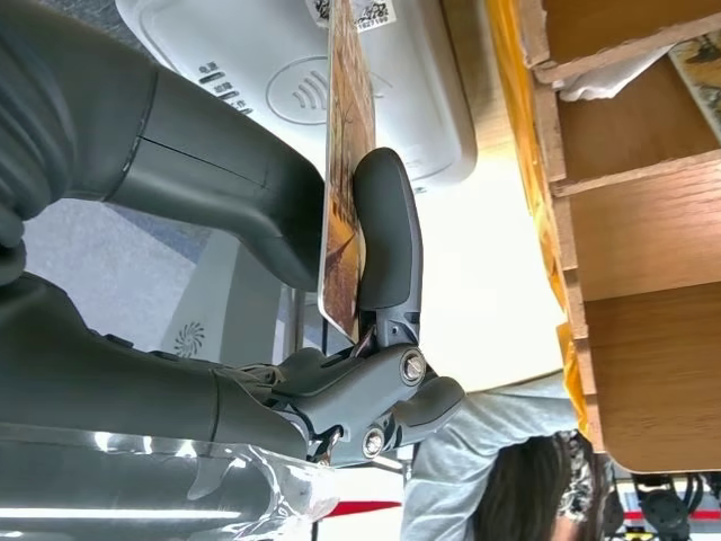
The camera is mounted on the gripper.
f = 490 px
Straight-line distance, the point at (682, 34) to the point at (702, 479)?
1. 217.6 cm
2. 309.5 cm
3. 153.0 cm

1

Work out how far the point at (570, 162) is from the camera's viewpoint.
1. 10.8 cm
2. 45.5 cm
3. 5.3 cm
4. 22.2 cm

1

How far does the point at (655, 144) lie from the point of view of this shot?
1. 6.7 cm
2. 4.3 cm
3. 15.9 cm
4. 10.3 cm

4

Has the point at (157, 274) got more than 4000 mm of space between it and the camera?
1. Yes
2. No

2

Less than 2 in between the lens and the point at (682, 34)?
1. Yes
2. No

2

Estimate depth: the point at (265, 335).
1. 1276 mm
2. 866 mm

1

